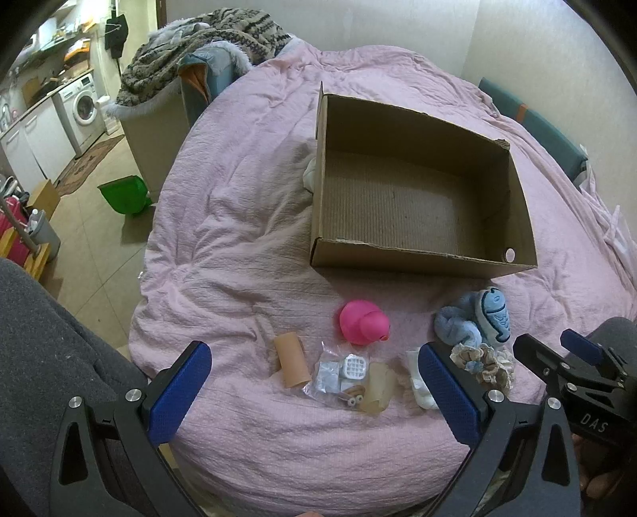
Is point [339, 323] less than 0.11 m away from where the picture was taken? Yes or no? no
Is point [497, 181] less than 0.1 m away from where the picture was taken? Yes or no? no
Is point [383, 468] less than 0.08 m away from where the picture was taken? Yes or no? no
Is point [276, 407] less than 0.1 m away from where the picture was taken? Yes or no? no
Is point [261, 230] less than 0.1 m away from where the picture was taken? Yes or no? no
Is point [517, 249] less than 0.5 m away from where the picture was taken? Yes or no? yes
